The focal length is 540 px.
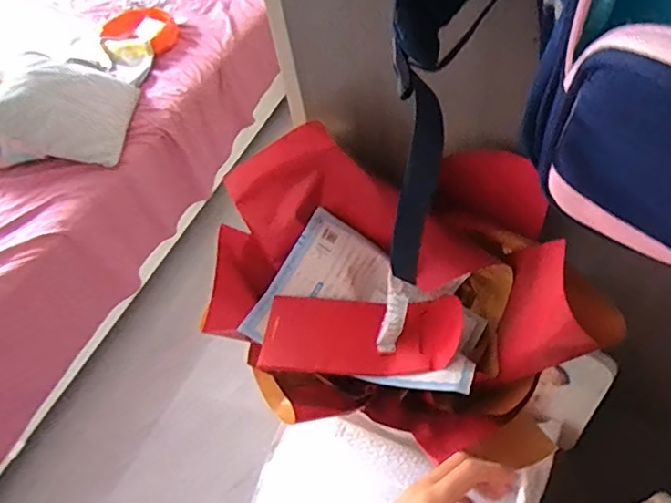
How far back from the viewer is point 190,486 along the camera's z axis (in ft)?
5.199

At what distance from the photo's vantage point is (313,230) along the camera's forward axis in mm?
620

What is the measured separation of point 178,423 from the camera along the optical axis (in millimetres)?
1671

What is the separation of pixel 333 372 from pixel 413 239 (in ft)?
0.629

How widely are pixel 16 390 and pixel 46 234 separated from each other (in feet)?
1.383

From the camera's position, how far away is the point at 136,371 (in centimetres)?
172.6

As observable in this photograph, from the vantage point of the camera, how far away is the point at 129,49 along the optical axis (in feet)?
6.828

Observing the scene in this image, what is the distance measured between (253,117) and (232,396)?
1.096m

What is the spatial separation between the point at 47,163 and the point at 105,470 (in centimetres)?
91.5

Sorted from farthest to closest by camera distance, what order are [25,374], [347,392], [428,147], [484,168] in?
[25,374] → [347,392] → [484,168] → [428,147]

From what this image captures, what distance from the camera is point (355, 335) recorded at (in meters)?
0.587

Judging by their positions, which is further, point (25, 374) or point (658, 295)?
point (25, 374)

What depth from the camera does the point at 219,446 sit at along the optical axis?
1623 millimetres

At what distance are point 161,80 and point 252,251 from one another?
4.849ft

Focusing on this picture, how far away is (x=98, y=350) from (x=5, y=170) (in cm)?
61.0

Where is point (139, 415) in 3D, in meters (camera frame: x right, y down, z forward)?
(-0.587, 0.497, 1.678)

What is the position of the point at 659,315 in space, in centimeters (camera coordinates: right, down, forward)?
(38.0, 7.5, 60.8)

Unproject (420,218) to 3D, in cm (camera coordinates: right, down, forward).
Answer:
(7.0, -2.7, 43.5)

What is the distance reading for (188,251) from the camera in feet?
6.816

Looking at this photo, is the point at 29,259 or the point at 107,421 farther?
the point at 107,421

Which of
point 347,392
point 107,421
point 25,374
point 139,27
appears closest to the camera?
point 347,392

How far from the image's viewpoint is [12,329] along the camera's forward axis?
141.5cm
